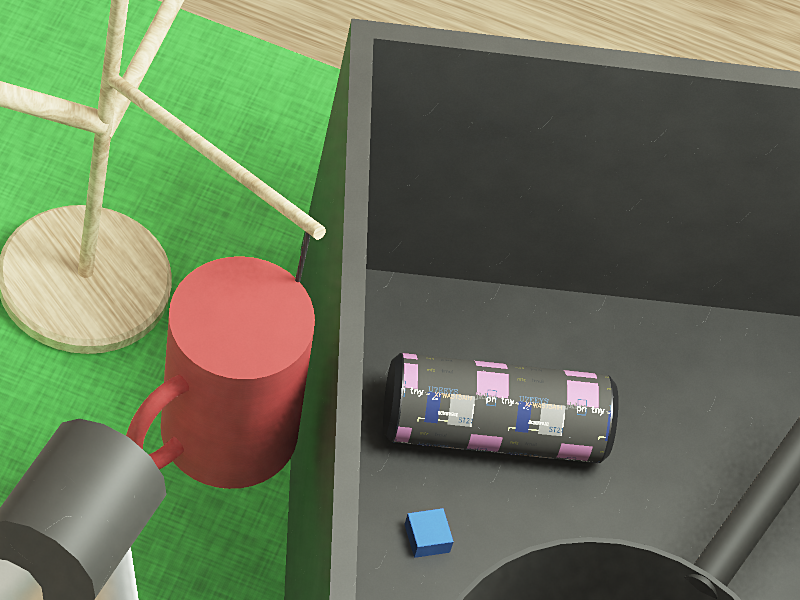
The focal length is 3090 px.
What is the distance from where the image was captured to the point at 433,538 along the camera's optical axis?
1798 mm

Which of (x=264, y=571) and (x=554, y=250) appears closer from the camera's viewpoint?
(x=264, y=571)

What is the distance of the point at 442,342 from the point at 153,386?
0.182 metres

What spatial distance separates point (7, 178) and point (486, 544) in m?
0.381

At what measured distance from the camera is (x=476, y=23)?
3035mm

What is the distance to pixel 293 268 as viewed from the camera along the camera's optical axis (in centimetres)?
191.5

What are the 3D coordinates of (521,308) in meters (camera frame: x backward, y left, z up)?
(-1.920, -0.075, -0.005)

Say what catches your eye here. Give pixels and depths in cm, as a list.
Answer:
- can (500, 408): 181.5 cm

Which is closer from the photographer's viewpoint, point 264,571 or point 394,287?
point 264,571

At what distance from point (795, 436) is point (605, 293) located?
0.776ft

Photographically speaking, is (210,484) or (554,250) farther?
(554,250)

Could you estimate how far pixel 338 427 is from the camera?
1.586 m

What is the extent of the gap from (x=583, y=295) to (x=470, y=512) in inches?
7.17

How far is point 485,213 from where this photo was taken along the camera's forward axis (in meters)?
1.871

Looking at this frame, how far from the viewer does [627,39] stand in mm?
3054

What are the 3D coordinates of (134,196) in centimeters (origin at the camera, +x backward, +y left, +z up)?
(-192.8, 16.5, 6.4)

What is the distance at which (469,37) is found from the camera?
1.754 metres

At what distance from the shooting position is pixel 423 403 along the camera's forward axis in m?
1.810
